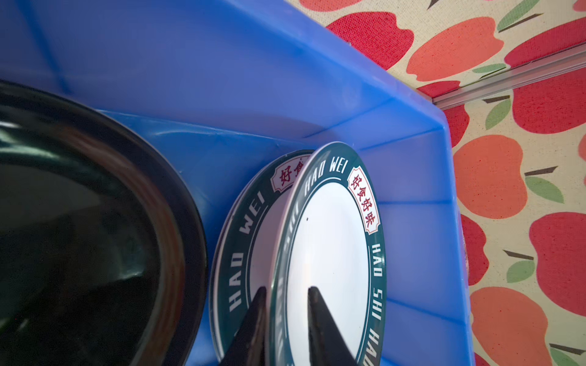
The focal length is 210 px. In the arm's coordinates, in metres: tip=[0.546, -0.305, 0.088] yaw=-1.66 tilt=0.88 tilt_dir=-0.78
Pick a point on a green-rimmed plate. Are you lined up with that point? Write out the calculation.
Green-rimmed plate: pixel (333, 240)
Where the gripper would land if lowered vertically: (247, 278)
Offset right in the image ≈ 0.065 m
Offset up in the image ≈ 0.017 m
Image right, in the arm's axes = (cos(yaw), sin(yaw)) = (cos(-1.66), sin(-1.66)) = (-0.089, -0.996)
Image up, in the arm's axes = (-sin(yaw), cos(yaw)) = (0.996, -0.089)
Move = offset right × image right + offset up × image up = 0.065 × (-0.089, -0.996) + 0.017 × (0.996, -0.089) = (0.011, -0.066) m
New position = tip + move = (0.546, -0.305) + (0.011, -0.066) = (0.557, -0.371) m
Length of the move = √(0.011² + (-0.066)²) = 0.067 m
Lined up (within 0.02 m)? 0.067 ≥ 0.02, so no
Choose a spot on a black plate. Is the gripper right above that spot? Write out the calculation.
Black plate: pixel (79, 238)
Where the gripper would land if lowered vertically: (247, 278)
Offset right in the image ≈ -0.077 m
Offset up in the image ≈ 0.025 m
Image right, in the arm's axes = (cos(yaw), sin(yaw)) = (cos(-1.66), sin(-1.66)) = (-0.089, -0.996)
Image up, in the arm's axes = (-sin(yaw), cos(yaw)) = (0.996, -0.089)
Move = offset right × image right + offset up × image up = -0.077 × (-0.089, -0.996) + 0.025 × (0.996, -0.089) = (0.032, 0.074) m
New position = tip + move = (0.546, -0.305) + (0.032, 0.074) = (0.578, -0.231) m
Length of the move = √(0.032² + 0.074²) = 0.081 m
Lined up (within 0.02 m)? 0.081 ≥ 0.02, so no
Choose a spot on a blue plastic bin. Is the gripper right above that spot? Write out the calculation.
Blue plastic bin: pixel (222, 63)
Where the gripper would land if lowered vertically: (247, 278)
Offset right in the image ≈ -0.037 m
Offset up in the image ≈ 0.090 m
Image right, in the arm's axes = (cos(yaw), sin(yaw)) = (cos(-1.66), sin(-1.66)) = (-0.089, -0.996)
Image up, in the arm's axes = (-sin(yaw), cos(yaw)) = (0.996, -0.089)
Move = offset right × image right + offset up × image up = -0.037 × (-0.089, -0.996) + 0.090 × (0.996, -0.089) = (0.093, 0.029) m
New position = tip + move = (0.546, -0.305) + (0.093, 0.029) = (0.639, -0.276) m
Length of the move = √(0.093² + 0.029²) = 0.097 m
Lined up (within 0.02 m)? 0.097 ≥ 0.02, so no
